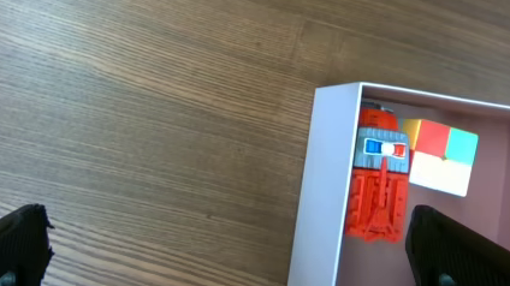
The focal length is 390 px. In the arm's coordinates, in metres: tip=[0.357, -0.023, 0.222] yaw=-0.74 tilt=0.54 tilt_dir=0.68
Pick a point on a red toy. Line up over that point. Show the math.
Red toy: at (383, 161)
Going straight down, the gripper lands at: (203, 148)
Offset right in the picture ≈ 0.124 m
Offset up in the picture ≈ -0.003 m
Picture right, in the arm's axes = (cos(yaw), sin(yaw)) = (cos(-0.74), sin(-0.74)) = (0.738, -0.674)
Picture up, in the arm's axes = (-sin(yaw), cos(yaw)) = (0.674, 0.738)
Move = offset right × picture right + offset up × picture up = 0.124 × (0.738, -0.674) + (-0.003) × (0.674, 0.738) = (0.089, -0.086) m
Goal = tip + move = (0.357, -0.023) + (0.089, -0.086) = (0.446, -0.109) m
Distance to move = √(0.089² + (-0.086)²) = 0.124 m
Lined up to begin with (within 0.02 m)? 0.124 ≥ 0.02, so no
